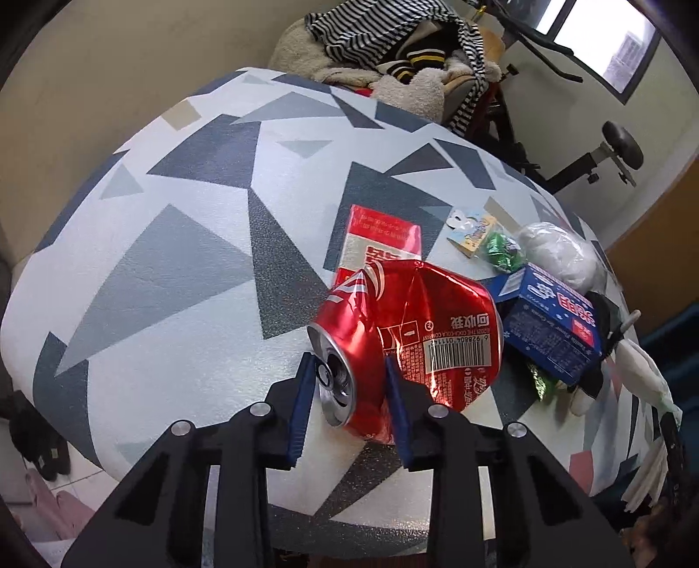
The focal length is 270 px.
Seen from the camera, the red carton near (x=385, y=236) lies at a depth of 18 cm.
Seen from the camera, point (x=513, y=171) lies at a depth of 43 cm.
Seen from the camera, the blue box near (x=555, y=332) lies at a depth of 14 cm.
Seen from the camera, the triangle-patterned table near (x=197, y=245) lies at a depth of 17 cm.
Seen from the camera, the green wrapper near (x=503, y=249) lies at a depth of 23 cm.
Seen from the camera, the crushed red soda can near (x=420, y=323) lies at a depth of 13 cm.
